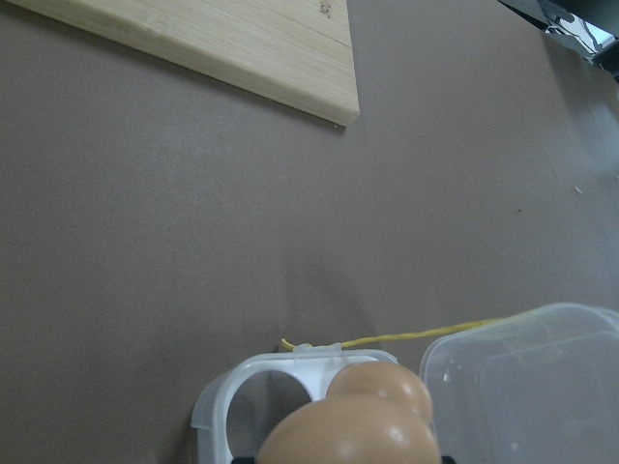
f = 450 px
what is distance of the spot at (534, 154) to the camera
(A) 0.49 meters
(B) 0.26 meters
A
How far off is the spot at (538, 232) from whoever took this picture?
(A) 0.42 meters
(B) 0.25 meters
A
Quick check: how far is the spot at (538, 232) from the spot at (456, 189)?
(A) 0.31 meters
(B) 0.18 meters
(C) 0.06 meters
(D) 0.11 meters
D
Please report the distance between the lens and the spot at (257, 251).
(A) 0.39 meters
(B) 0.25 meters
B
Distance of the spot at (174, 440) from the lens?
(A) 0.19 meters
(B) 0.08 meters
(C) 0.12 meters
A
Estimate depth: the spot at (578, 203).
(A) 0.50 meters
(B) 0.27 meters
A
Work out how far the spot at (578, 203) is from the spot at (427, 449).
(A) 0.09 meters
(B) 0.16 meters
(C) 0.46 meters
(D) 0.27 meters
C
